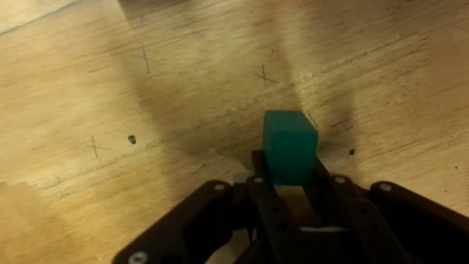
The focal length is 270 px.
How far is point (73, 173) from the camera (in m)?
0.170
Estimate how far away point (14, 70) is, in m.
0.145
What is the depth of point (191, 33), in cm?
14.6
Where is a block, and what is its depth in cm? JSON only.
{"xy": [290, 155], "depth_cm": 14.0}
